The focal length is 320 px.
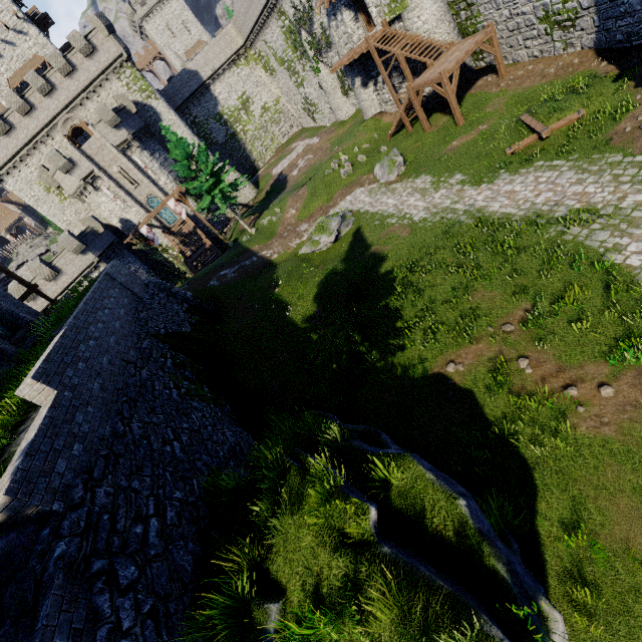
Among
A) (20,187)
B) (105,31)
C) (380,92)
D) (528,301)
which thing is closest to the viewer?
(528,301)

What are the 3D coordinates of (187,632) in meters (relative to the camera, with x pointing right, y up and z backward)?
(-2.14, -4.99, -5.14)

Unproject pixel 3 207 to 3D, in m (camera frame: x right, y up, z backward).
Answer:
(-63.73, 22.86, -64.44)

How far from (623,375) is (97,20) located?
51.1m

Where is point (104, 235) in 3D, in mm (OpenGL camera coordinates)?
(-24202, 9602, -35938)

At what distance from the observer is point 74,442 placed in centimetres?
684

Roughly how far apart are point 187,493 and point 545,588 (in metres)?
7.63

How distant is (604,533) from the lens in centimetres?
602

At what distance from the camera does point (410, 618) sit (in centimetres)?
409

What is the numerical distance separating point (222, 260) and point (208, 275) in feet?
7.85

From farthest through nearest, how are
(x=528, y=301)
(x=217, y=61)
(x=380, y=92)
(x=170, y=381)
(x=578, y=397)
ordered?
(x=217, y=61) > (x=380, y=92) > (x=170, y=381) > (x=528, y=301) > (x=578, y=397)

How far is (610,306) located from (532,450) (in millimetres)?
4430

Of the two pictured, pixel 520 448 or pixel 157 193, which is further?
pixel 157 193

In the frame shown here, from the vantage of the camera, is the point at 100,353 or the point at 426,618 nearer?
the point at 426,618

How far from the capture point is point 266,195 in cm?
4094

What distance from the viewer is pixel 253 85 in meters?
48.3

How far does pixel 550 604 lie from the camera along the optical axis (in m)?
4.37

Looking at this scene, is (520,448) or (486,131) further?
(486,131)

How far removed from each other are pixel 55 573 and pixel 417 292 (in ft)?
41.4

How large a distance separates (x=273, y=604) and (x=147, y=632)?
1876 millimetres

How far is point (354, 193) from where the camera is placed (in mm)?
24297

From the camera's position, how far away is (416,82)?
66.7 feet

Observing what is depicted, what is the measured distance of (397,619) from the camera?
397 cm
